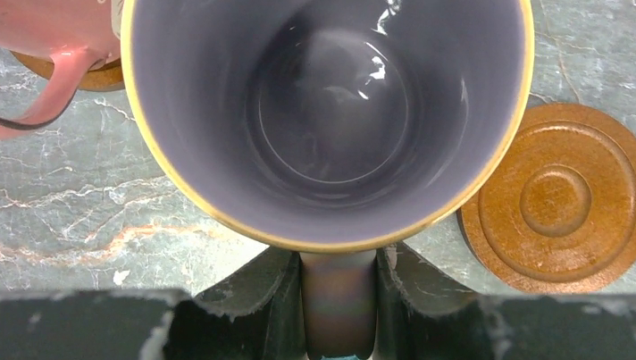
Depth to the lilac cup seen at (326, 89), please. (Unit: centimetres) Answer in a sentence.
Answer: From the look of it, the lilac cup seen at (326, 89) is 13.5 cm from the camera.
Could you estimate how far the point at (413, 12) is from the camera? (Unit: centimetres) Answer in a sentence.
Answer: The point at (413, 12) has a depth from the camera of 10.7 cm.
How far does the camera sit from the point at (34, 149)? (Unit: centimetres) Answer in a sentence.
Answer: The image puts the point at (34, 149) at a depth of 23.5 cm.
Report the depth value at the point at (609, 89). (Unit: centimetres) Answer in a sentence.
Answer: In this image, the depth of the point at (609, 89) is roughly 21.0 cm.
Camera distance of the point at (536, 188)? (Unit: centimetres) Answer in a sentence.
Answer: From the viewpoint of this photo, the point at (536, 188) is 20.9 cm away.
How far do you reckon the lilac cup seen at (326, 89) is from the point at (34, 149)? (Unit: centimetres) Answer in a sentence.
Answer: Going straight from the lilac cup seen at (326, 89) to the point at (34, 149) covers 19.6 cm.
